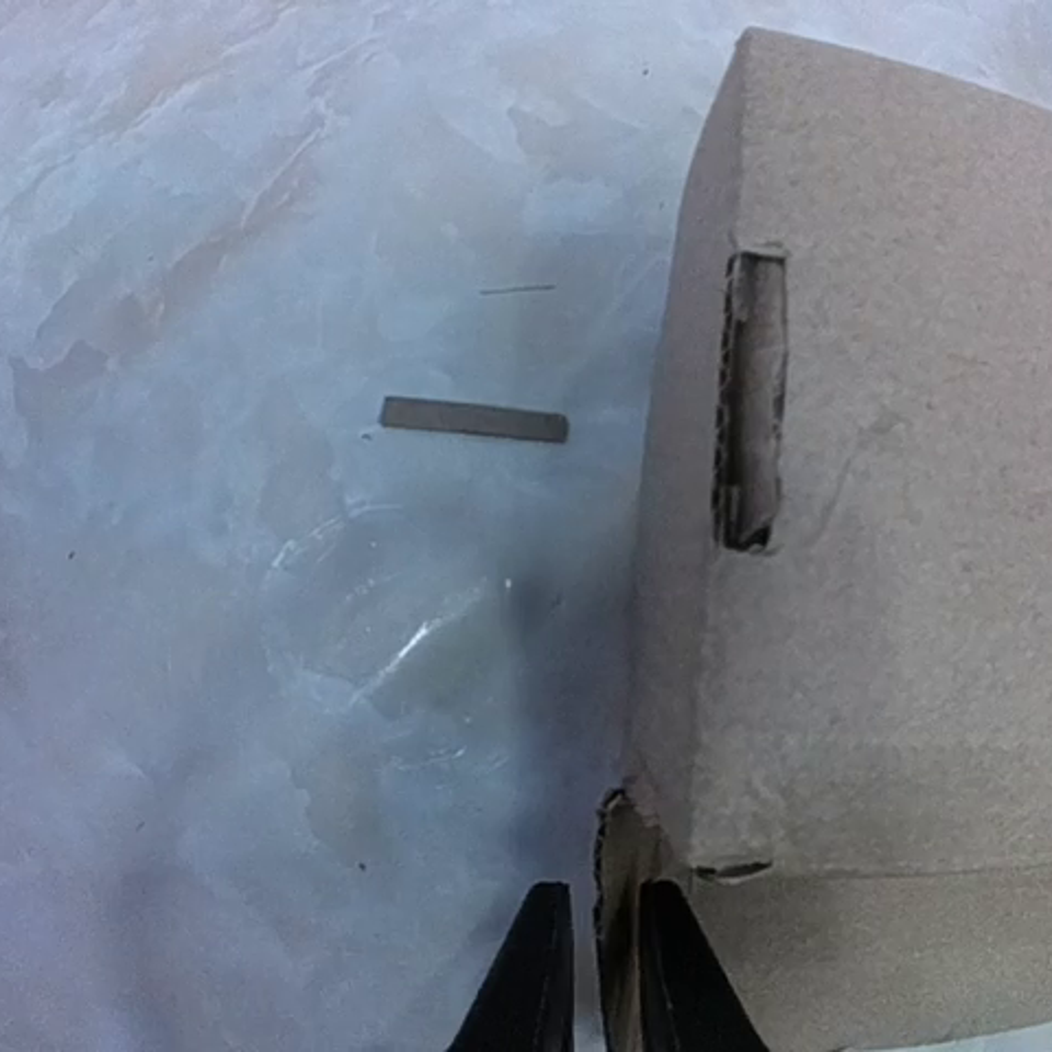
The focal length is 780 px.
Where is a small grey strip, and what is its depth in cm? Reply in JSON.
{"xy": [413, 415], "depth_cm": 12.3}
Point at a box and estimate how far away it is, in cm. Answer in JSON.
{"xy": [958, 735], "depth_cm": 6.7}
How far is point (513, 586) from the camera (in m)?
0.121
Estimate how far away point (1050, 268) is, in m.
0.075
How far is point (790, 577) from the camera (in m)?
0.069
